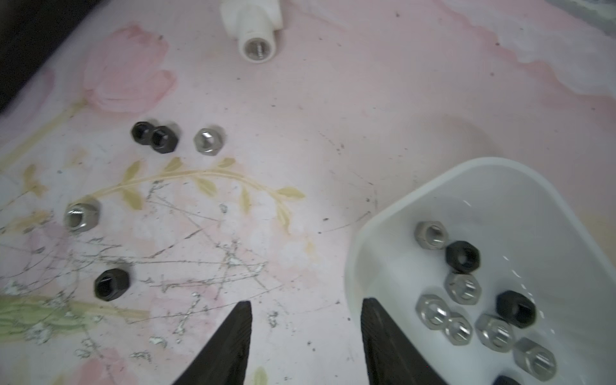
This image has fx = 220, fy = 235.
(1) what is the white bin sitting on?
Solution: a floral-patterned surface
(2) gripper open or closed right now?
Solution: open
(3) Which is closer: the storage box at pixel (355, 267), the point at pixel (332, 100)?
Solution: The storage box
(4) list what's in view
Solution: black and silver nuts, white bin, white fitting, floral surface, gripper fingers
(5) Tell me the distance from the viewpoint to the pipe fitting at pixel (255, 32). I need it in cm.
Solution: 22.8cm
